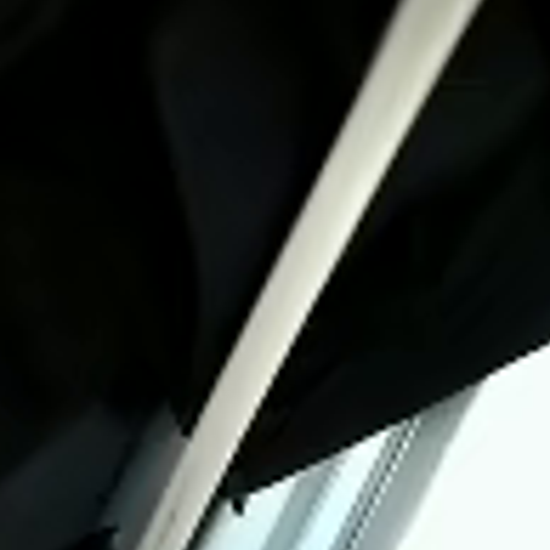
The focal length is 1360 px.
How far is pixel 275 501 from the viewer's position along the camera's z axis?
0.30 metres

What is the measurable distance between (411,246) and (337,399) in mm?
35

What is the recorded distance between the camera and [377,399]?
0.941 ft

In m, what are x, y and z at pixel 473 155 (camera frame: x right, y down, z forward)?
(0.041, -0.024, 0.282)

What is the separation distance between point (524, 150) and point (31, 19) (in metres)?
0.11

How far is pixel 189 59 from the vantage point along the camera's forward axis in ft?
0.80

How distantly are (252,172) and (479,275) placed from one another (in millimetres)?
64

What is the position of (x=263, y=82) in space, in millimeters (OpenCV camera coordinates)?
(-2, -35, 250)

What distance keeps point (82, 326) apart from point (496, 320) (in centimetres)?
8.9

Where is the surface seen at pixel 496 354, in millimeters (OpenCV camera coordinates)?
(48, 17, 293)

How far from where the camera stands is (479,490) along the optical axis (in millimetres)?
327

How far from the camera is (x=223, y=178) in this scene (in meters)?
0.25

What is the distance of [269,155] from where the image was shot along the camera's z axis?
0.25 m

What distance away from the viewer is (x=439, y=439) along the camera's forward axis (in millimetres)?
320

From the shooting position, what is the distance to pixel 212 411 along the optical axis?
265 millimetres

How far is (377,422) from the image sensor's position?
28.7cm

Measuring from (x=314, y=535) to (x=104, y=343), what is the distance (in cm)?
7.6
